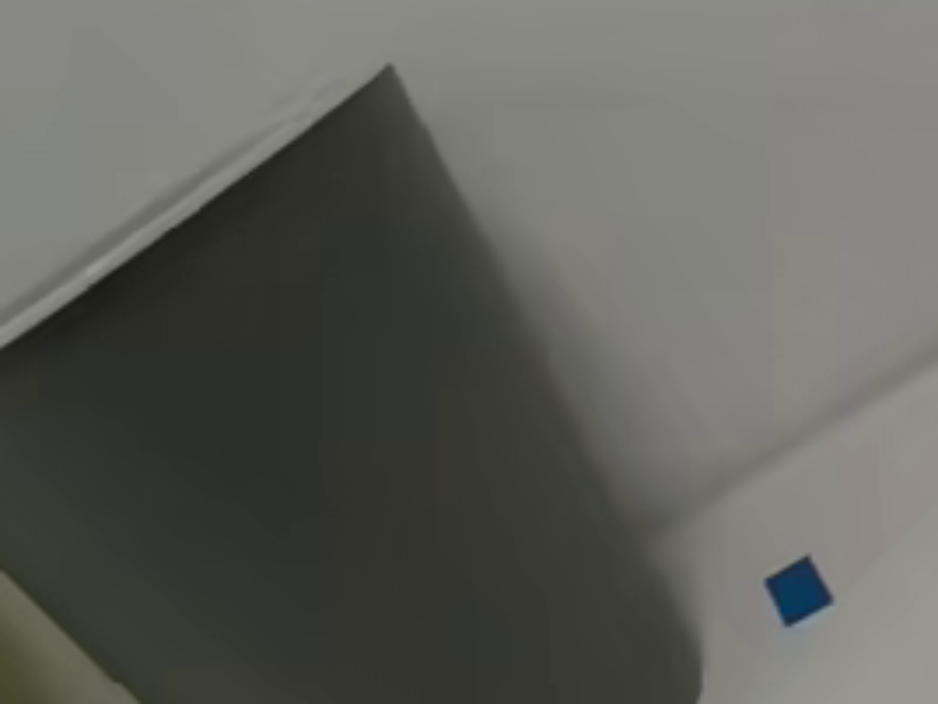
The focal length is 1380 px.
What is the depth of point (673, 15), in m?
0.524
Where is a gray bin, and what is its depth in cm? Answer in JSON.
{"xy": [320, 478], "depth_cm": 37.1}
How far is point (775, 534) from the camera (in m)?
0.532
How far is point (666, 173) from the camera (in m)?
0.546
